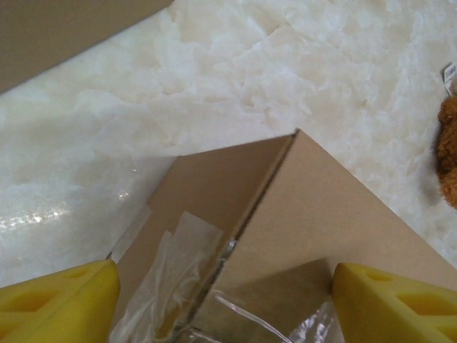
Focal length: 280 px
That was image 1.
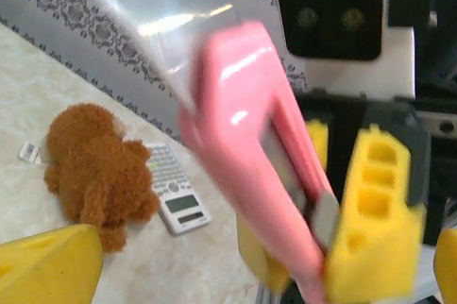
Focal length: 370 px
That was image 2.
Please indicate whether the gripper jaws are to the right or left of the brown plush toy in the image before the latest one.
Left
